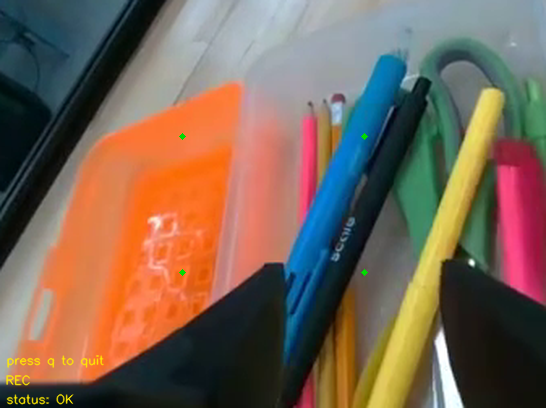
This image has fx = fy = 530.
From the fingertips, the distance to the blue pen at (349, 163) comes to 0.10 m.
